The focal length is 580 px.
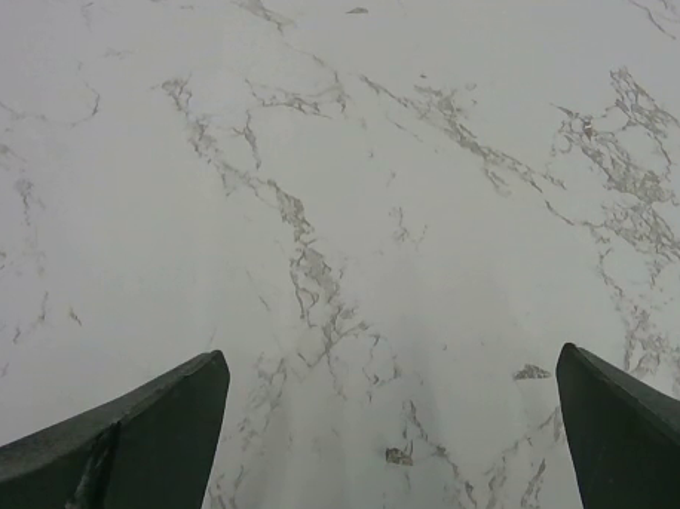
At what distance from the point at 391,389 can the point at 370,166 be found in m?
0.11

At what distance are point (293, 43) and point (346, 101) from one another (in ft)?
0.17

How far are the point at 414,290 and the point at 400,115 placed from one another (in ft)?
0.33

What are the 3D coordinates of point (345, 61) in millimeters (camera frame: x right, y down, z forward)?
(3, -102, 316)

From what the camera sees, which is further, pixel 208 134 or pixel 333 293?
pixel 208 134

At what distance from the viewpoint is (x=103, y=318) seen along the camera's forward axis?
0.775ft

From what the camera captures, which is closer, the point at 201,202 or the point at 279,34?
the point at 201,202

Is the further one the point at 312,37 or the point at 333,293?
the point at 312,37

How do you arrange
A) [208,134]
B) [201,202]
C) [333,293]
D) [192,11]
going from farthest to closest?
1. [192,11]
2. [208,134]
3. [201,202]
4. [333,293]

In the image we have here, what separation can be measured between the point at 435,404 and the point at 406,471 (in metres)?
0.03

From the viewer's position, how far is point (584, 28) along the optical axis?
0.33 m

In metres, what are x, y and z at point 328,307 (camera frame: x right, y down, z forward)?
(-0.004, 0.022, 0.237)

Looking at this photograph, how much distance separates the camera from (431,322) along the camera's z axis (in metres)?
0.23

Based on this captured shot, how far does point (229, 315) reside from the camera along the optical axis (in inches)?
9.29

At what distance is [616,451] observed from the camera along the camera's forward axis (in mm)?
105

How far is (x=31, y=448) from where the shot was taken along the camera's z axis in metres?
0.09

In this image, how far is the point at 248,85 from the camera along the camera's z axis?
30.6 centimetres

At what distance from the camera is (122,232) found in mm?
258

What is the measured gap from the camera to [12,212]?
26.4 cm

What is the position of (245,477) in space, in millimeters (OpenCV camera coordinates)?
(-33, 78, 201)

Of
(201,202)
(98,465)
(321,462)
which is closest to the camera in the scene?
(98,465)

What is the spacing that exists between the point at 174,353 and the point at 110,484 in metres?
0.14

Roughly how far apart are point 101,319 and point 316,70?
0.541 feet
